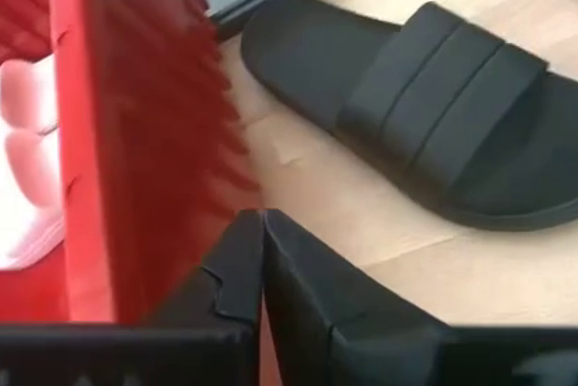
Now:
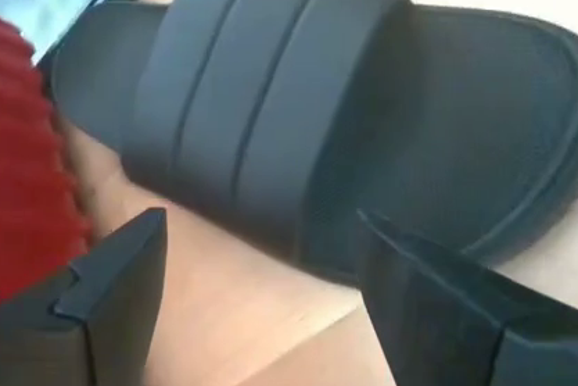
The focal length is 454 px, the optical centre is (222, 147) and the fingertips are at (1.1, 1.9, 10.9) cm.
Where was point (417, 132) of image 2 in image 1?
[531, 145]
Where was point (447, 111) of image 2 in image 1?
[552, 137]
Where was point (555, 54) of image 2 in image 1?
out of view
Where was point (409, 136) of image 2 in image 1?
[526, 146]
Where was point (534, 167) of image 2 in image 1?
out of view
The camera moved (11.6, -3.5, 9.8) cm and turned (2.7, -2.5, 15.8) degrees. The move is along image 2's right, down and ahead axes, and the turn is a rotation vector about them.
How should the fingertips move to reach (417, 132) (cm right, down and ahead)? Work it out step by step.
In image 1: (531, 145)
Lens distortion: small
Without the rotation = (531, 145) rotated by (-2.7, 2.5, -15.8) degrees = (550, 77)
Disparity in x = 550 - 417 = 133 px
Pixels from centre = 550 - 222 = 328 px
Depth = (focal length * move right - pixels from centre * move ahead) / disparity = (454 * 11.6 - 328 * 9.8) / 133 = (5266.4 - 3214.4) / 133 = 2052 / 133 = 15.4 cm
Right of the camera = (x - centre x) * depth / focal length = (417 - 222) * 15.4 / 454 = 6.6 cm
Down from the camera = (y - centre y) * depth / focal length = (132 - 147) * 15.4 / 454 = -0.5 cm
Offset = (right, down, depth) - fingertips = (6.6, -0.5, 15.4) - (1.1, 1.9, 10.9) = (5.5, -2.4, 4.5) cm
Between the fingers? no
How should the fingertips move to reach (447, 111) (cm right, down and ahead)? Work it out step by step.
In image 1: (552, 137)
Lens distortion: small
Without the rotation = (552, 137) rotated by (-2.7, 2.5, -15.8) degrees = (569, 63)
Disparity in x = 569 - 447 = 122 px
Pixels from centre = 569 - 222 = 347 px
Depth = (focal length * move right - pixels from centre * move ahead) / disparity = (454 * 11.6 - 347 * 9.8) / 122 = (5266.4 - 3400.6) / 122 = 1865.8 / 122 = 15.3 cm
Right of the camera = (x - centre x) * depth / focal length = (447 - 222) * 15.3 / 454 = 7.6 cm
Down from the camera = (y - centre y) * depth / focal length = (111 - 147) * 15.3 / 454 = -1.2 cm
Offset = (right, down, depth) - fingertips = (7.6, -1.2, 15.3) - (1.1, 1.9, 10.9) = (6.5, -3.1, 4.4) cm
Between the fingers? no
